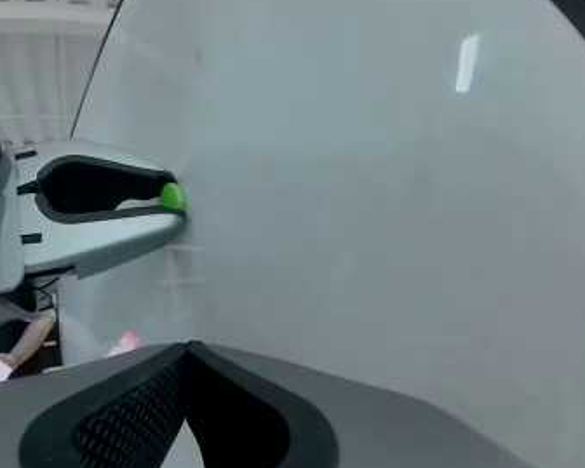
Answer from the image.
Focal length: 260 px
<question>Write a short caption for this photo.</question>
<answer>Robot gripper at a glossy pale surface</answer>
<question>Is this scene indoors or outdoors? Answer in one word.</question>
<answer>Indoors</answer>
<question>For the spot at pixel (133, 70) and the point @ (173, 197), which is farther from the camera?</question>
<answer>The spot at pixel (133, 70).</answer>
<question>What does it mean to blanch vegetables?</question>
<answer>Boil them briefly, then chill in ice water</answer>
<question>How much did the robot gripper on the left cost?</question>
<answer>The photo doesn't show what the gripper cost, so I can't tell.</answer>
